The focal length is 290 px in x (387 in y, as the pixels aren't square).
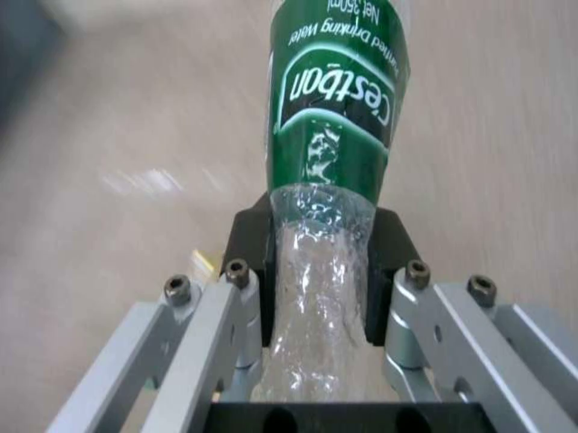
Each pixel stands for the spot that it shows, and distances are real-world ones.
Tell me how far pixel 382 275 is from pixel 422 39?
423mm

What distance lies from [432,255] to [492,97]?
0.180m

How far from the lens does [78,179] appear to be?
0.508m

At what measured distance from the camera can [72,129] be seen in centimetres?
57.7

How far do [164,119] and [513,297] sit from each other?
0.519 metres

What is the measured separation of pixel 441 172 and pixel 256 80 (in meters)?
0.303

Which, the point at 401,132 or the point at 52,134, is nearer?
the point at 401,132

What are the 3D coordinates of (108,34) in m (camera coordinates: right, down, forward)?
(-0.437, -0.331, 0.699)

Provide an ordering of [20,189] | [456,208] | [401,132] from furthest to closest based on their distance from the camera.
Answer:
[20,189] → [401,132] → [456,208]

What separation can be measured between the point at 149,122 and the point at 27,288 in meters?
0.263

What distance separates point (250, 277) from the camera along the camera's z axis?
9.0 centimetres

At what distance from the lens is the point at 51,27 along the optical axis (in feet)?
2.635

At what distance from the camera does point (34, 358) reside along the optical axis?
383 millimetres

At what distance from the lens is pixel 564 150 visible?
1.011 ft

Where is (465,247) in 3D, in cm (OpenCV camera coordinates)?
(17.5, 2.2, 29.6)

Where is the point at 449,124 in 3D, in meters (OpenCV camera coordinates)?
(0.192, -0.086, 0.358)

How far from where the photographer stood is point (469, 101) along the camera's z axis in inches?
14.27

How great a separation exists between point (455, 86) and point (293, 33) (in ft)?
1.151

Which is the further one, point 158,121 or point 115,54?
point 115,54

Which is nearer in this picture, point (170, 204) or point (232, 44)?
point (170, 204)

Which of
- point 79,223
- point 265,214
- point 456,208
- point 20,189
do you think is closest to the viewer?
point 265,214

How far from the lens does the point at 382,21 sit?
0.102 m

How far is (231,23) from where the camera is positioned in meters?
0.574
